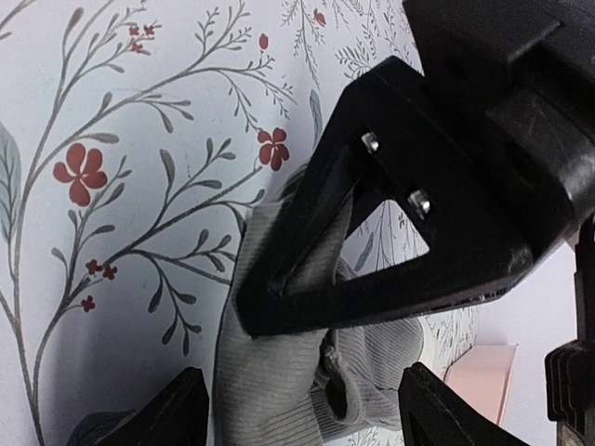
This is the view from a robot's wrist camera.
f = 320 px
Let me know the depth of the briefs @ (270,372).
A) 9.5 centimeters B) 17.3 centimeters
Answer: A
How far does the camera sit from the spot at (405,416)?
A) 5.3 centimeters B) 8.2 centimeters C) 3.5 centimeters D) 2.2 centimeters
Answer: B
Find the depth of the spot at (534,288).
A) 47.0 centimeters B) 81.9 centimeters C) 142.5 centimeters
Answer: A
What is the depth value of the spot at (165,27)?
A) 6.3 centimeters B) 9.0 centimeters
Answer: B
